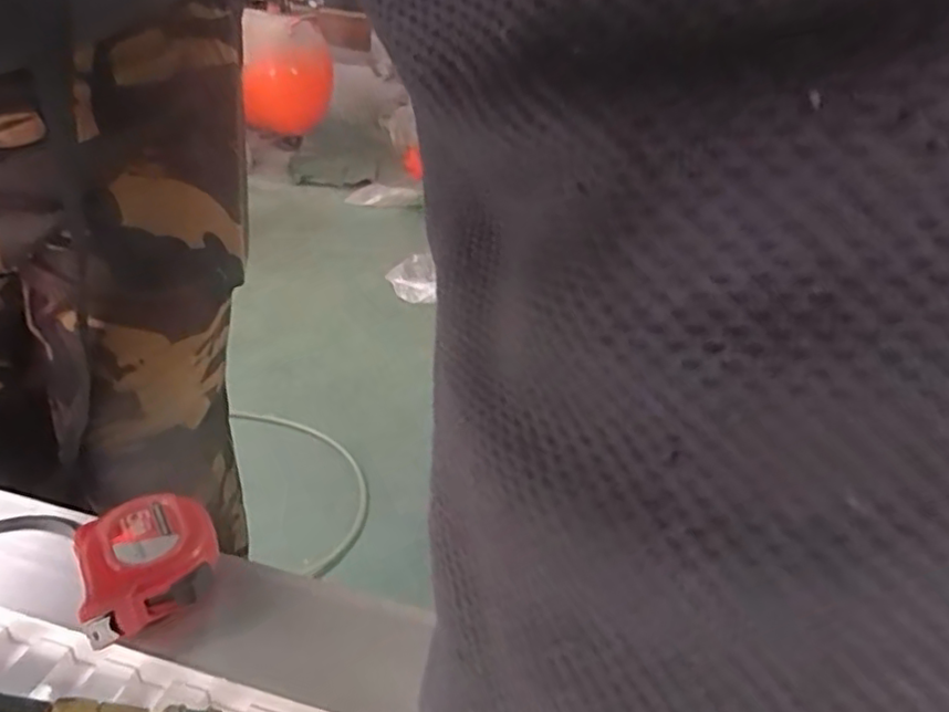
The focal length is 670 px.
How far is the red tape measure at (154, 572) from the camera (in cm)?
35.4
